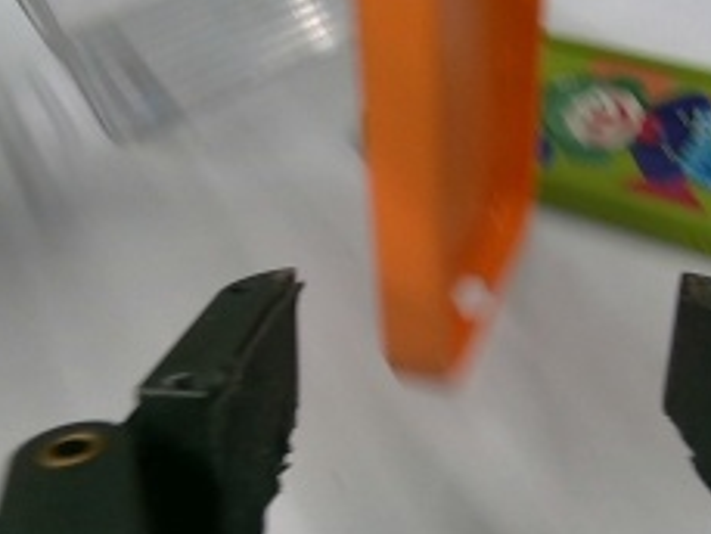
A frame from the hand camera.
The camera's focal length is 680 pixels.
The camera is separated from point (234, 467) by 7.0cm.
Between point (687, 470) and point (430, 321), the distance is 8.8cm.
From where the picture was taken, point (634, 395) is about 17.0cm away.
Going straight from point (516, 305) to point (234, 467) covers 13.7cm.
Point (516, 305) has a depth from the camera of 19.3cm.
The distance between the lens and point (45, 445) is 6.7cm.
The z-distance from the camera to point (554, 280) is 19.6cm.
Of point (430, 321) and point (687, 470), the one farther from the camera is point (687, 470).
